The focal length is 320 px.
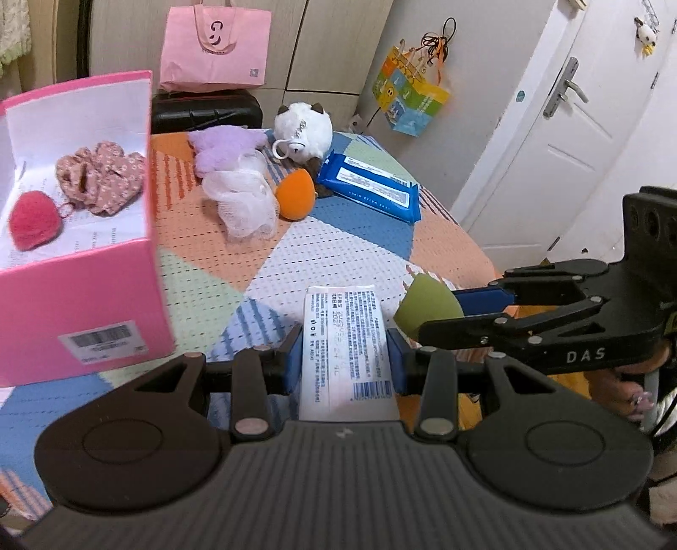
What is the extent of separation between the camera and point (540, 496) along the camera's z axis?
0.034m

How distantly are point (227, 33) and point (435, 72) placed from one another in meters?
0.631

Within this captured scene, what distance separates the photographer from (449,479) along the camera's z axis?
4.2 cm

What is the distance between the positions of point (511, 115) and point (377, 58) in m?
0.647

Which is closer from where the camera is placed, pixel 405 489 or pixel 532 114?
pixel 405 489

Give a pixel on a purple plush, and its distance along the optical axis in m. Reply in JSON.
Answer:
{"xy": [224, 146], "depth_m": 0.325}

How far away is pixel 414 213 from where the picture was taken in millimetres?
366

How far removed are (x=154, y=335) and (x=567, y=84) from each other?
1.061 meters

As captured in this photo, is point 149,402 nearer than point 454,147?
Yes

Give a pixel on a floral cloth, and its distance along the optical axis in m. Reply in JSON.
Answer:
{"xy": [102, 176], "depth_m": 0.235}

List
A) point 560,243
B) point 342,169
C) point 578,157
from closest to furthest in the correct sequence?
1. point 342,169
2. point 578,157
3. point 560,243

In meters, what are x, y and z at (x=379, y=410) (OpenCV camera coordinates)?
(0.015, 0.061, 0.119)

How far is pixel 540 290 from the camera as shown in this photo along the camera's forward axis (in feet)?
0.630

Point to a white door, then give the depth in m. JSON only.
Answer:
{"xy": [550, 140], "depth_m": 0.816}

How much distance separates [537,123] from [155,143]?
37.71 inches

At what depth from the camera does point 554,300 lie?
186 millimetres

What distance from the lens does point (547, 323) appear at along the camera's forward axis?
0.133 meters

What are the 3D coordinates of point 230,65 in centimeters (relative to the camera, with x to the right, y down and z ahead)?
(-31.4, -55.6, 73.4)

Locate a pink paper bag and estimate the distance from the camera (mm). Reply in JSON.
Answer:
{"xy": [216, 47], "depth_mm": 687}

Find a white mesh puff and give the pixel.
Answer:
(241,199)

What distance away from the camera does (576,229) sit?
1331mm

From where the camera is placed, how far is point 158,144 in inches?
13.69

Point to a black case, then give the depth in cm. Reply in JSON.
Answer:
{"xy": [207, 112], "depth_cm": 74.8}
